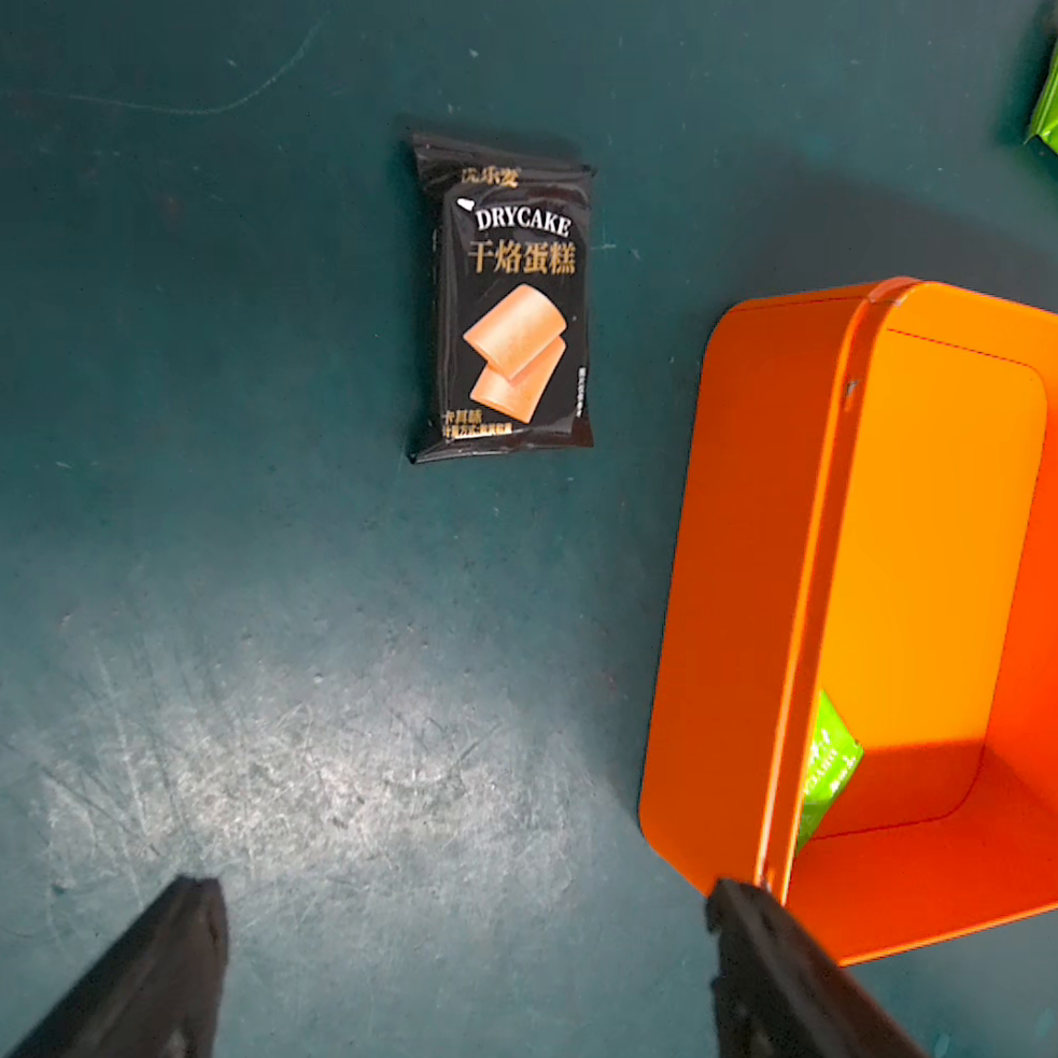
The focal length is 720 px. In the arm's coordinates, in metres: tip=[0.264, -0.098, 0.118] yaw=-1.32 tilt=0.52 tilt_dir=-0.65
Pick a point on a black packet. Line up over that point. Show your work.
Black packet: at (507, 308)
Where the gripper would land: (306, 667)
Offset right in the picture ≈ 0.050 m
Offset up in the picture ≈ 0.087 m
Picture right, in the arm's axes = (cos(yaw), sin(yaw)) = (cos(-1.32), sin(-1.32)) = (0.248, -0.969)
Picture up, in the arm's axes = (-sin(yaw), cos(yaw)) = (0.969, 0.248)
Move = offset right · picture right + offset up · picture up = 0.050 · (0.248, -0.969) + 0.087 · (0.969, 0.248) = (0.097, -0.027) m
Target = tip + move = (0.264, -0.098) + (0.097, -0.027) = (0.361, -0.125) m
Length of the move = √(0.097² + (-0.027)²) = 0.101 m
Lined up before moving (within 0.02 m)? 0.101 ≥ 0.02, so no
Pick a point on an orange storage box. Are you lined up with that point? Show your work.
Orange storage box: at (934, 564)
Where the gripper would land: (306, 667)
Offset right in the picture ≈ 0.243 m
Offset up in the picture ≈ 0.006 m
Picture right, in the arm's axes = (cos(yaw), sin(yaw)) = (cos(-1.32), sin(-1.32)) = (0.248, -0.969)
Picture up, in the arm's axes = (-sin(yaw), cos(yaw)) = (0.969, 0.248)
Move = offset right · picture right + offset up · picture up = 0.243 · (0.248, -0.969) + 0.006 · (0.969, 0.248) = (0.066, -0.234) m
Target = tip + move = (0.264, -0.098) + (0.066, -0.234) = (0.330, -0.332) m
Length of the move = √(0.066² + (-0.234)²) = 0.243 m
Lined up (within 0.02 m)? 0.243 ≥ 0.02, so no
